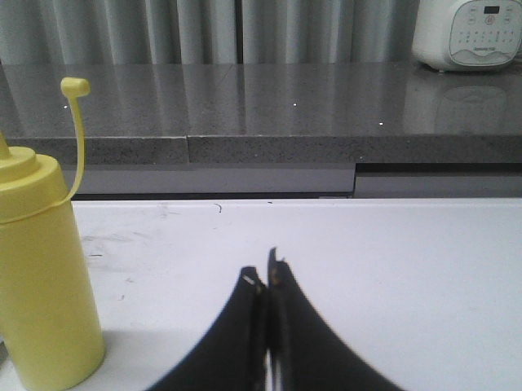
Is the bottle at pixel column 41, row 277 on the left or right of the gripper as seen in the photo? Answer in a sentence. To bring the tool in line with the bottle at pixel column 41, row 277, nudge it left.
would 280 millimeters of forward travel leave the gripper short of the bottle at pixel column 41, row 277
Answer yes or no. no
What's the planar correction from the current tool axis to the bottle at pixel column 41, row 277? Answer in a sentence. In the gripper frame, pointing the fingers straight at the bottle at pixel column 41, row 277 calls for a shift of 140 millimeters left and 72 millimeters down.
